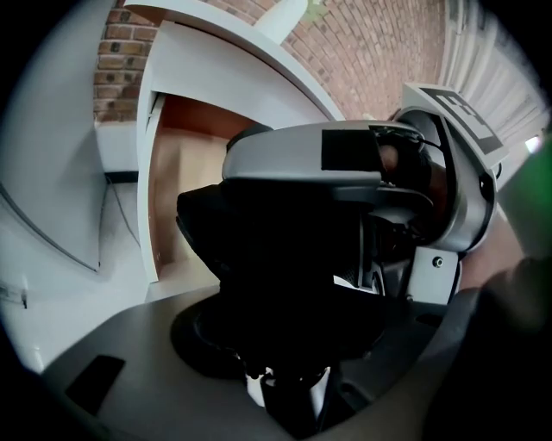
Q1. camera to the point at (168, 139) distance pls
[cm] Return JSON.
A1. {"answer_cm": 19.4}

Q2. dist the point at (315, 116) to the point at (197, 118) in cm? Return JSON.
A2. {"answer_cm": 23.2}

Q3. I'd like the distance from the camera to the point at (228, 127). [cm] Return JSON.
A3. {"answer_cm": 25.4}

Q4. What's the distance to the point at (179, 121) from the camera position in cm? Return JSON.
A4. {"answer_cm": 18.9}

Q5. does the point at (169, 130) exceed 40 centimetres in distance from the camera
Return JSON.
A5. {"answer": false}

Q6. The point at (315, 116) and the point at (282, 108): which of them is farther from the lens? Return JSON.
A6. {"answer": "point at (315, 116)"}

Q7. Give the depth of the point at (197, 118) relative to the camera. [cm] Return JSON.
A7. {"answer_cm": 20.1}

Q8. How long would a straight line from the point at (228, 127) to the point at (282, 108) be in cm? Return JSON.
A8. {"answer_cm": 15.1}

